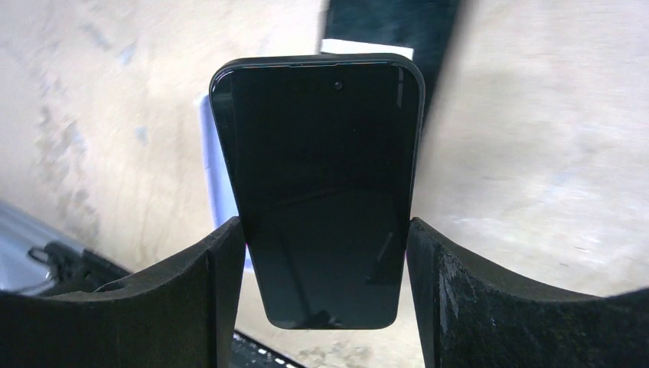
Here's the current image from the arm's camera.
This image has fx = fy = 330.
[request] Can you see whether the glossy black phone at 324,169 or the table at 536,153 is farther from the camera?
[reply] the table
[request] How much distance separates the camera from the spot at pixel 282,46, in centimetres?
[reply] 22.4 cm
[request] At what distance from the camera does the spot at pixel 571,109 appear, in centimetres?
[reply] 16.8 cm
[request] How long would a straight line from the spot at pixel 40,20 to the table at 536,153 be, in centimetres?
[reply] 44.5 cm
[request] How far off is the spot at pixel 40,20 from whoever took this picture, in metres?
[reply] 0.322 m
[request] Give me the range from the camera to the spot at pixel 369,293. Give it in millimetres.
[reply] 163 mm
